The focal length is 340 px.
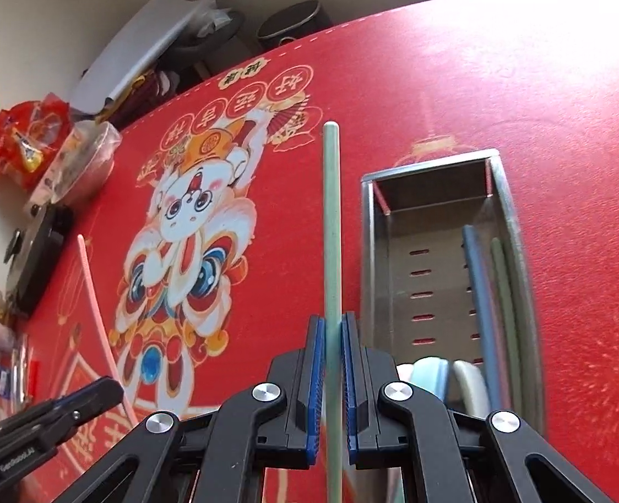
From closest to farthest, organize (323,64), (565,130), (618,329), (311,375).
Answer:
(311,375) → (618,329) → (565,130) → (323,64)

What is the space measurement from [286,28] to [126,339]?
96.4cm

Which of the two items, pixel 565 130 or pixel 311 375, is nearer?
pixel 311 375

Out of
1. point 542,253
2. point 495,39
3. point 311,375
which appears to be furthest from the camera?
point 495,39

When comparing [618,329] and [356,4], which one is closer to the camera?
[618,329]

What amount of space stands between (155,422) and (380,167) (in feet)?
0.86

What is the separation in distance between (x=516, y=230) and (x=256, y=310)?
0.655ft

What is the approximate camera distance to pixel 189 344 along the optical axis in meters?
0.29

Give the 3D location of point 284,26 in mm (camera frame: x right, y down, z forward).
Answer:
(-88, -706, 899)

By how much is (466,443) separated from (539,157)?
0.24 meters

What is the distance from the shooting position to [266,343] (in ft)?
0.83

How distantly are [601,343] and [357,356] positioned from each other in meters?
0.17

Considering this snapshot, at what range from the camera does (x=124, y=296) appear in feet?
1.22

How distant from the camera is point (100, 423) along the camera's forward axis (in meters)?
0.30

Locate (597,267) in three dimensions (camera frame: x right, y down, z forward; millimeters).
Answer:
(185, 12, 162)

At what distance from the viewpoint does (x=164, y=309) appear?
0.33 meters

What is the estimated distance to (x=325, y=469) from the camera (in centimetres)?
18.8

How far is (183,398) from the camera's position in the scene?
0.866ft

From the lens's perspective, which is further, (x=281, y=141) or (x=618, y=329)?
(x=281, y=141)

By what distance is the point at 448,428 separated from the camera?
62mm

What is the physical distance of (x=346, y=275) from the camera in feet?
0.82

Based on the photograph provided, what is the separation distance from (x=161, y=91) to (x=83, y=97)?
28.0cm

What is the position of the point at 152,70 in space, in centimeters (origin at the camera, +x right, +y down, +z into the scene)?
(-47.0, -52.6, 82.0)
